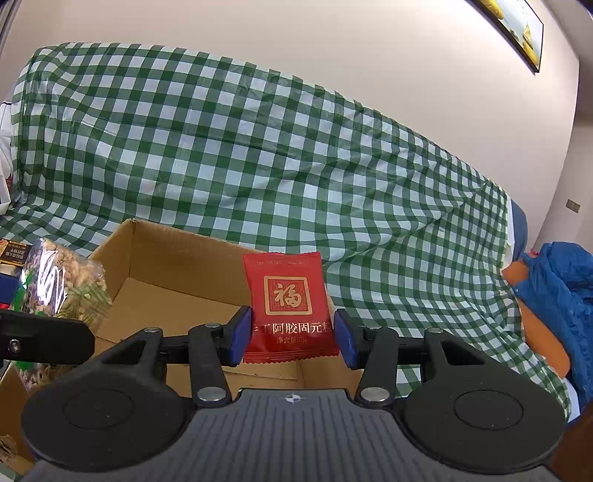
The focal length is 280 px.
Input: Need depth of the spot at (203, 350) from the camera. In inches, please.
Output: Roughly 3.1in from the viewpoint.
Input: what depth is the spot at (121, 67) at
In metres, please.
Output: Somewhere near 0.454m.
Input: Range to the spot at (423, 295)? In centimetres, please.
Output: I'd say 72.6cm.
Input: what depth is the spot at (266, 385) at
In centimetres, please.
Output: Its depth is about 30.6cm.
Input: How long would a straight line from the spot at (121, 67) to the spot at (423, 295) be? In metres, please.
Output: I'd say 0.997m.
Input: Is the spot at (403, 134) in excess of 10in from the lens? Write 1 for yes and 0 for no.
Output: 1
